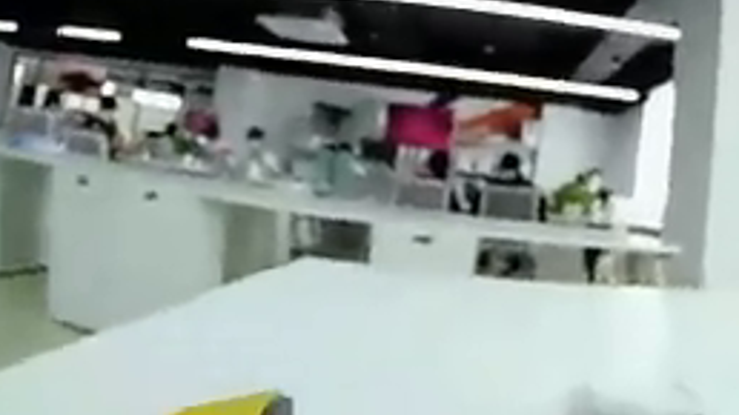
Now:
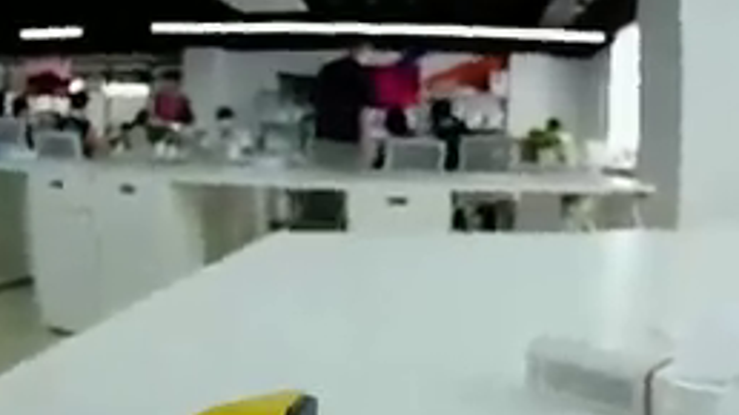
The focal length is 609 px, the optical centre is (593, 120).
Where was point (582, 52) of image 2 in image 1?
[615, 109]
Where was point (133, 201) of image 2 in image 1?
[155, 208]
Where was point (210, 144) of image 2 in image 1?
[237, 163]
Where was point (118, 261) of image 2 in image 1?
[135, 268]
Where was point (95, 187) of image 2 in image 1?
[120, 189]
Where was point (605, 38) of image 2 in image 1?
[639, 97]
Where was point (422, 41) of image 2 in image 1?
[457, 84]
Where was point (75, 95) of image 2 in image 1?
[106, 98]
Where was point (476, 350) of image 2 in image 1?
[509, 392]
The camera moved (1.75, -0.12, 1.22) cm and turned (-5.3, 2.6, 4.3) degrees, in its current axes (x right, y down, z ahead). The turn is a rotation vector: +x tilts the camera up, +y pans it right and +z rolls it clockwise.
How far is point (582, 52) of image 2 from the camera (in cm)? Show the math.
Same point in image 1: (615, 109)
Lens distortion: small
Corrected for the turn = (615, 109) rotated by (5.3, -2.6, -4.3) degrees = (584, 52)
Shift in x = 584 − 582 = 2 px, too small to triangulate
Depth ≈ 521.1 cm
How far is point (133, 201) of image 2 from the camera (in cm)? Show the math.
Same point in image 1: (155, 208)
Lens distortion: too large to triangulate
Depth ≈ 198.7 cm
